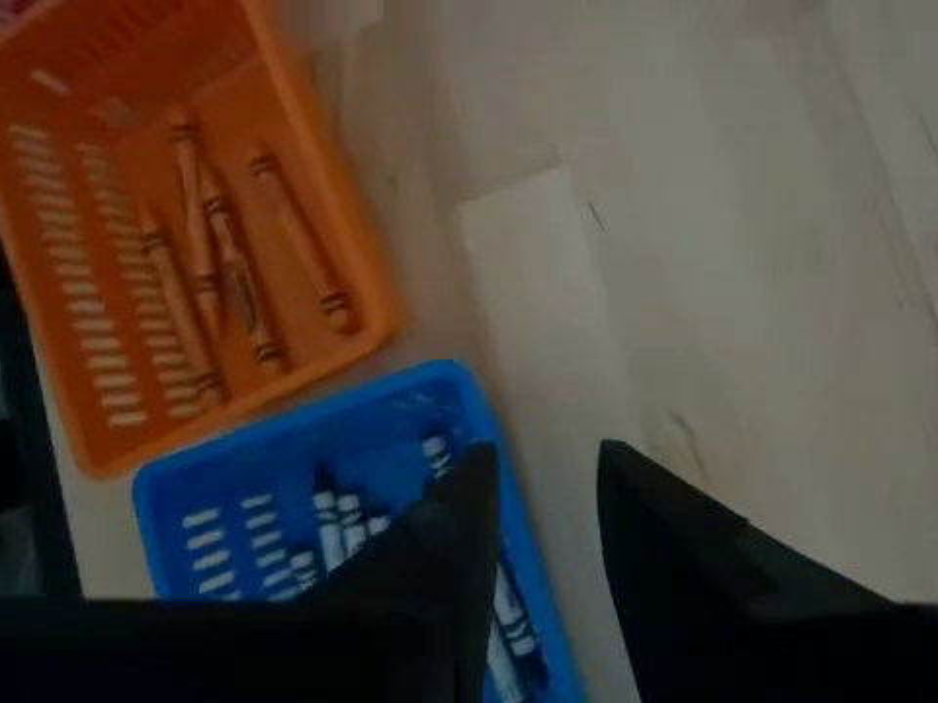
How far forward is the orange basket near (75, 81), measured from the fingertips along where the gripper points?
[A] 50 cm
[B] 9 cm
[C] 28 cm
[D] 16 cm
D
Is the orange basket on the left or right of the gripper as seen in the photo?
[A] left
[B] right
A
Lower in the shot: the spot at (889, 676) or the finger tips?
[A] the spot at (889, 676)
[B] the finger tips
A
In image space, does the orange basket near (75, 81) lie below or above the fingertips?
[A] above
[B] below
A
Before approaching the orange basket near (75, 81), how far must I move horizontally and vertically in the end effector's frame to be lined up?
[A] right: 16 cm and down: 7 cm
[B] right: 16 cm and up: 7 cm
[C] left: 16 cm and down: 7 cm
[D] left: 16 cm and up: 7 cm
D
